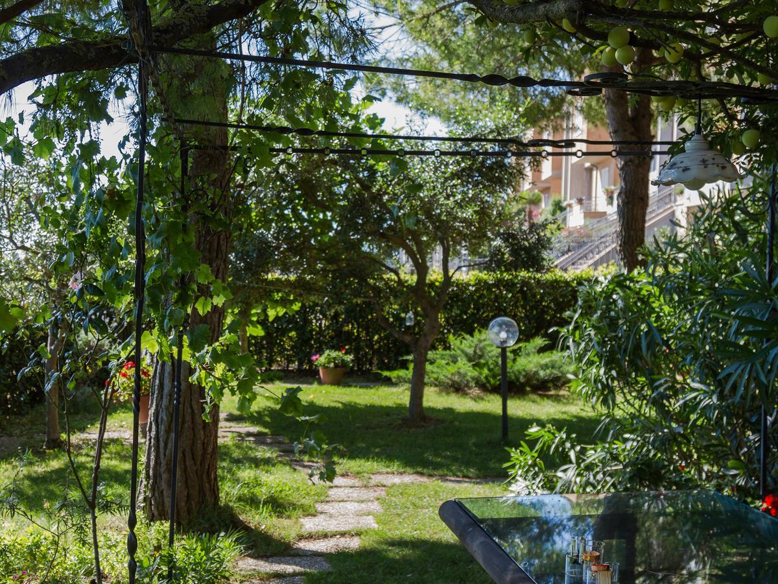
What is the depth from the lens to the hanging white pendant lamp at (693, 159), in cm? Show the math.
Edges: (657, 177), (739, 177)
Actual size across the line of sight: about 31.2 cm
Size in pixels = 739 - 657 = 82 px
Focal length: about 720 px
Depth = focal length * actual size / size in pixels = 720 * 31.2 / 82 = 274.0 cm
